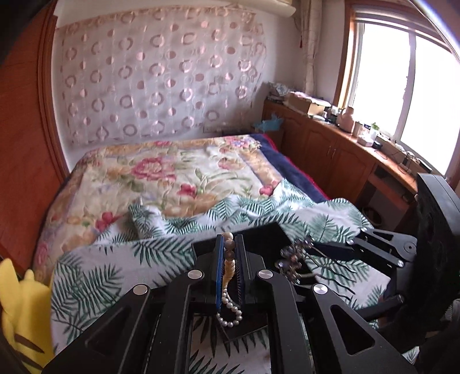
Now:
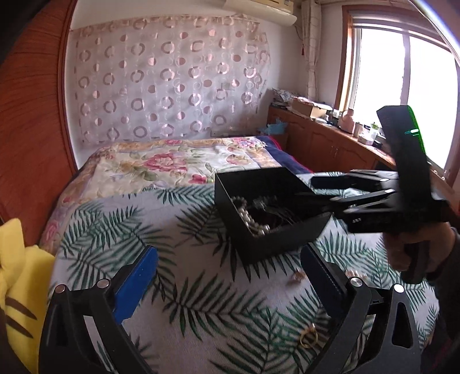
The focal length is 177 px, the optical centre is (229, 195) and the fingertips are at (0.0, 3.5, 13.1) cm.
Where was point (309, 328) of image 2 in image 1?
out of view
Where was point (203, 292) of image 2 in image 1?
[183, 368]
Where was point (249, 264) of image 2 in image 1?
[230, 341]
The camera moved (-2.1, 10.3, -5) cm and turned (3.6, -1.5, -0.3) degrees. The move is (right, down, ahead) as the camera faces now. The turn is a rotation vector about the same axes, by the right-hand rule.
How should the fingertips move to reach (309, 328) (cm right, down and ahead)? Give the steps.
Match in image 1: out of view, so can't triangulate
Estimated depth ≈ 13.3 cm
Right of the camera ≈ 8.3 cm
Down from the camera ≈ 14.0 cm
From the fingertips = (right, down, depth) - fingertips = (8.3, 14.0, 13.3) - (0.0, 3.5, 13.1) = (8.3, 10.5, 0.2) cm
Between the fingers? no
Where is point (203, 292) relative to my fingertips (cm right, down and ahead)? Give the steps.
Match in image 1: (183, 368)
Lens distortion: too large to triangulate
Estimated depth ≈ 16.7 cm
Right of the camera ≈ -2.8 cm
Down from the camera ≈ 10.3 cm
From the fingertips = (right, down, depth) - fingertips = (-2.8, 10.3, 16.7) - (0.0, 3.5, 13.1) = (-2.8, 6.8, 3.6) cm
Between the fingers? no
